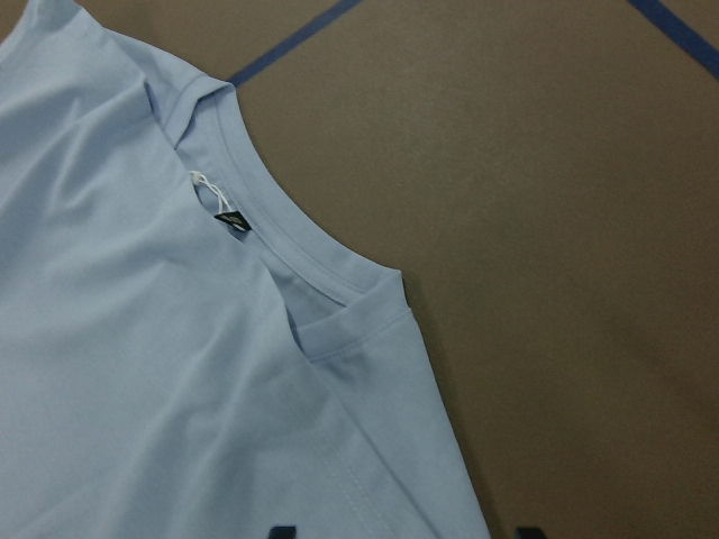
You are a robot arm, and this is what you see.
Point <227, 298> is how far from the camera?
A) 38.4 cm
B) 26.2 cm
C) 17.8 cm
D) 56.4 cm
B
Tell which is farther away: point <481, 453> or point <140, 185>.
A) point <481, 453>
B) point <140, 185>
B
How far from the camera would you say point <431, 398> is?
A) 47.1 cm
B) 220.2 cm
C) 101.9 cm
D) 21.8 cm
D
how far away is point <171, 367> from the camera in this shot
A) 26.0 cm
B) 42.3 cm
A
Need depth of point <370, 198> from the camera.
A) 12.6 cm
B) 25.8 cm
B
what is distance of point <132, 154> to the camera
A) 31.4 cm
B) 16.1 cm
A
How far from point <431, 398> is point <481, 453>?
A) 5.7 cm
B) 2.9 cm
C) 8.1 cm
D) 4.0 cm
B
